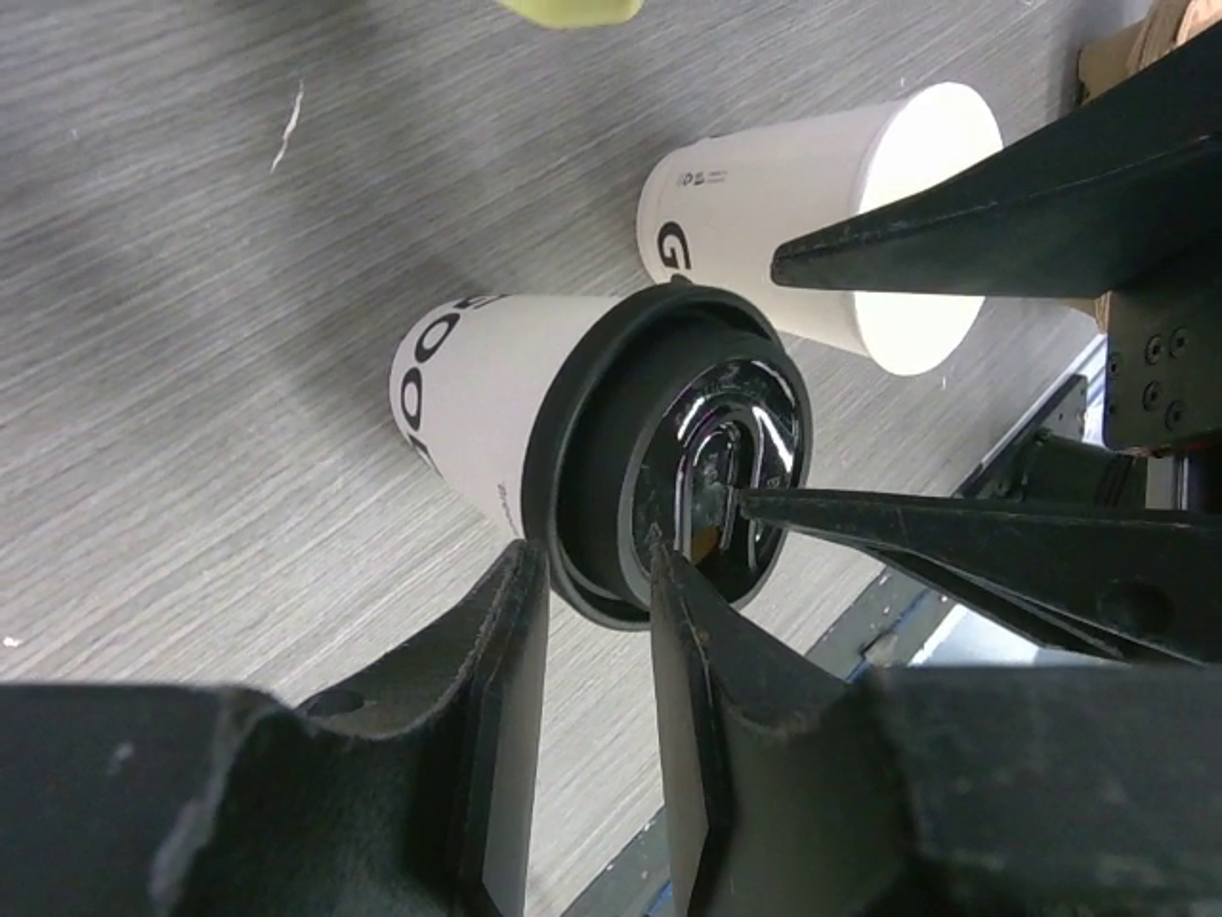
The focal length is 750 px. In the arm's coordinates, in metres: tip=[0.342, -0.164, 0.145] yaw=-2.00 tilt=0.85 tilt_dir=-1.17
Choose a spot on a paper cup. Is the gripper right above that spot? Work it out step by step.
Paper cup: pixel (600, 425)
Spot straight below the gripper: (513, 511)
Gap right in the picture ≈ 0.011 m
Gap up in the picture ≈ 0.022 m
Picture right, in the arm's axes = (cos(yaw), sin(yaw)) = (cos(-2.00), sin(-2.00)) = (-0.416, -0.909)
Picture up, in the arm's axes = (-sin(yaw), cos(yaw)) = (0.909, -0.416)
Move = gap right × picture right + gap up × picture up = 0.011 × (-0.416, -0.909) + 0.022 × (0.909, -0.416) = (0.015, -0.019) m
New position = tip + move = (0.342, -0.164) + (0.015, -0.019) = (0.357, -0.183) m
Length of the move = √(0.015² + (-0.019)²) = 0.024 m
Lined up (within 0.02 m)? 0.024 ≥ 0.02, so no
